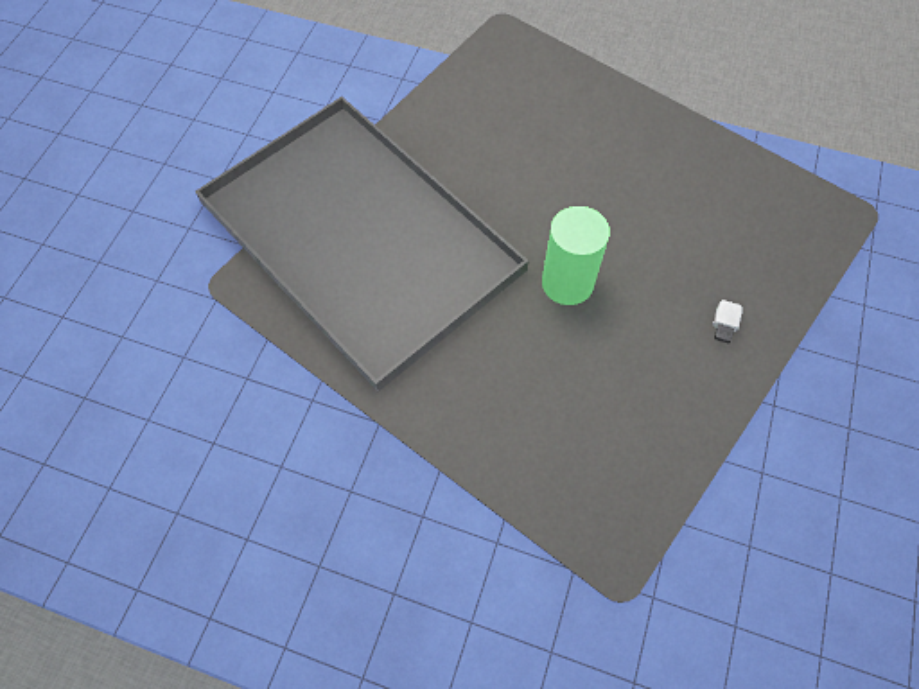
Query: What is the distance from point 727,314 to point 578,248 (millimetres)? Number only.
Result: 138
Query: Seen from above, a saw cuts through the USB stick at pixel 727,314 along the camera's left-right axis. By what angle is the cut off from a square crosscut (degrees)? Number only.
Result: 21
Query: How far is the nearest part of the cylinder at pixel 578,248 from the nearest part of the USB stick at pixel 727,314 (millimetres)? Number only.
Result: 96
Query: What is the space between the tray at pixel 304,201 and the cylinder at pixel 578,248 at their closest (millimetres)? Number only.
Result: 13
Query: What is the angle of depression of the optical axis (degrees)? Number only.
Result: 64
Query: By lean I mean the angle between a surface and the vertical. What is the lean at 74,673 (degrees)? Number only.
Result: 90
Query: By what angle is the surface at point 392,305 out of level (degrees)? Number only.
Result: 0
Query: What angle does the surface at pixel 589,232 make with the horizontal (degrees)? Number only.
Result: 0
